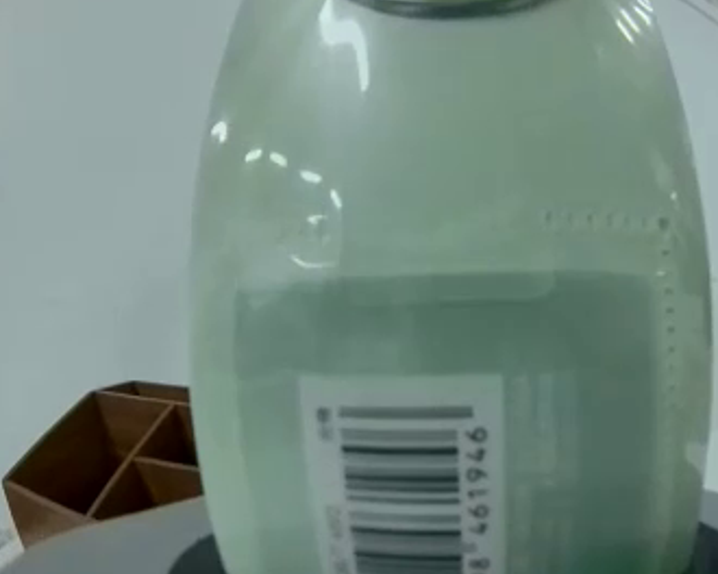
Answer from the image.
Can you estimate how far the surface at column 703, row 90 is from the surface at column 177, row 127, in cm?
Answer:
137.2 centimetres
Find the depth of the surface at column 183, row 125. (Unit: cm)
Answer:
59.5 centimetres
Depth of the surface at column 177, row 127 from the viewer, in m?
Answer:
0.596 metres
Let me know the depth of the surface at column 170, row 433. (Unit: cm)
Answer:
25.4 centimetres
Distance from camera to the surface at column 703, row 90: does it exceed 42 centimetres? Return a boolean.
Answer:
true
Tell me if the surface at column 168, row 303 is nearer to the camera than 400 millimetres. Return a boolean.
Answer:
false
